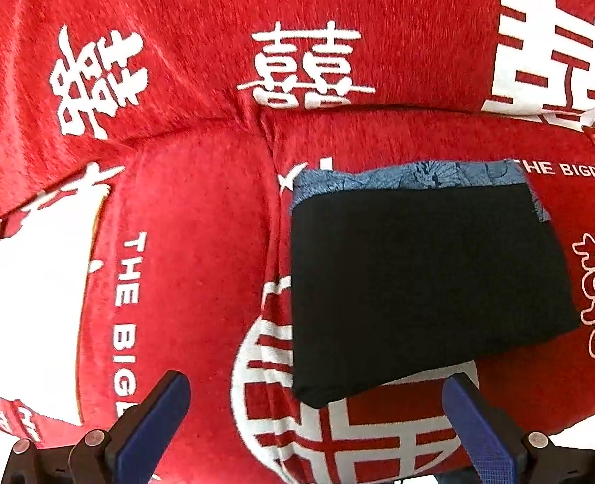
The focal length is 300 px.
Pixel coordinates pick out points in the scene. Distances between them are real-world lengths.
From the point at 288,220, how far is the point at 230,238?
0.08m

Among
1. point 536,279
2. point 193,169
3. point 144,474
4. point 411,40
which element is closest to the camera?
point 144,474

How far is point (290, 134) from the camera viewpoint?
46.1 centimetres

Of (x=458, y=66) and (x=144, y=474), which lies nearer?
(x=144, y=474)

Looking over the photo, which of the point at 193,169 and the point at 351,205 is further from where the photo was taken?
the point at 193,169

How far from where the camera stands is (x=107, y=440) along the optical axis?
62 millimetres

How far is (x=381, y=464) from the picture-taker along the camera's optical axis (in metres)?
0.26

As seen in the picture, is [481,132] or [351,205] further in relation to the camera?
[481,132]

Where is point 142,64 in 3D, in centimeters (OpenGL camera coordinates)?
(-22.5, 26.6, -34.4)

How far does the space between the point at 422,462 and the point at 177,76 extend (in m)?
0.59

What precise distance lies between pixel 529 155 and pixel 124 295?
0.62m

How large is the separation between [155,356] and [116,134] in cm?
35.9

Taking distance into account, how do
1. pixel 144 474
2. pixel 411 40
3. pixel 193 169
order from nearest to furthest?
pixel 144 474
pixel 411 40
pixel 193 169

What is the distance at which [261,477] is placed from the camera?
0.27 meters

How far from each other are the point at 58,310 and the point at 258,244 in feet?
1.08

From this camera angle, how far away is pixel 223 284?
1.139 ft

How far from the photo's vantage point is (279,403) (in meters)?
0.29

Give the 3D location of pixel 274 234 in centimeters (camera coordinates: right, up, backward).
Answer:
(-2.9, 0.9, -38.7)

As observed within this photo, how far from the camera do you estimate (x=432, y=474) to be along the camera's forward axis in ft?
0.84

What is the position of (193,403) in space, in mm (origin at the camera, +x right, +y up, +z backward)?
(-119, -174, -287)

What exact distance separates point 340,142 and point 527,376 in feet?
1.28

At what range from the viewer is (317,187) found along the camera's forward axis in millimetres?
285

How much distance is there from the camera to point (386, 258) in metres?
0.25
